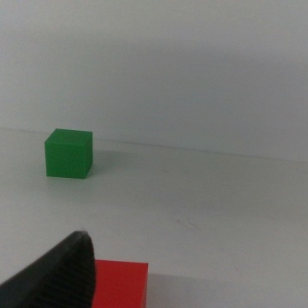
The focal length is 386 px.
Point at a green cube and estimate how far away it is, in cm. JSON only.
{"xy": [69, 153], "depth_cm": 51.8}
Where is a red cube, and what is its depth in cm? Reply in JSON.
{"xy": [122, 283], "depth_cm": 28.6}
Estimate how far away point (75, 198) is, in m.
0.470
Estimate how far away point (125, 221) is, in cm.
44.0
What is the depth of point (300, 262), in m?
0.417
